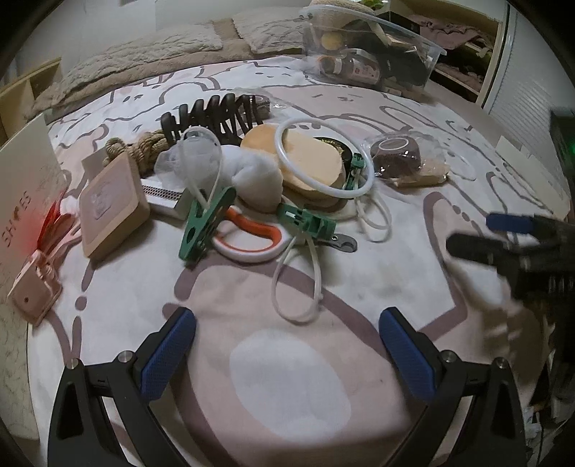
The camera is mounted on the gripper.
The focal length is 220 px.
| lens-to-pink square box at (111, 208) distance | 0.119m |
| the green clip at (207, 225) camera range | 0.123m |
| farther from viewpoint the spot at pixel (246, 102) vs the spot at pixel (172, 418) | the spot at pixel (246, 102) |
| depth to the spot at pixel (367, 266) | 0.131m |
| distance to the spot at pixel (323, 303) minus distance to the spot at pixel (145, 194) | -0.022m |
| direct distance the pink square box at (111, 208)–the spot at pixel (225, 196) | 0.087m |
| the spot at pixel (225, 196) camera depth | 0.129m |
